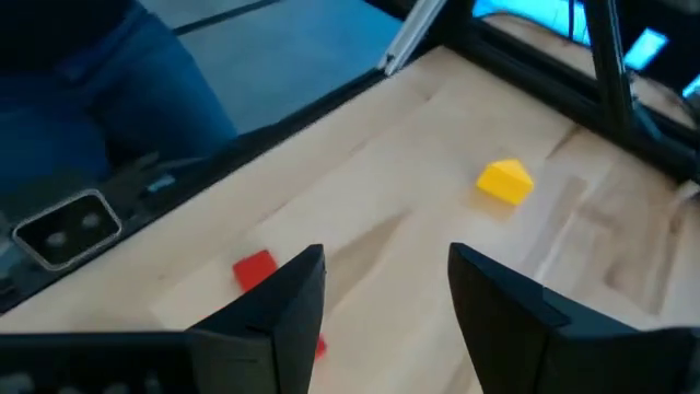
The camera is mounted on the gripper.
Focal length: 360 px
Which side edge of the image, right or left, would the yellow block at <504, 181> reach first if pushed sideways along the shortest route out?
right
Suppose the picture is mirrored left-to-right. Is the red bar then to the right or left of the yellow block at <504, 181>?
right
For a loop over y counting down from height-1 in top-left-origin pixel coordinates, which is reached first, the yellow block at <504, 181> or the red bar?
the red bar
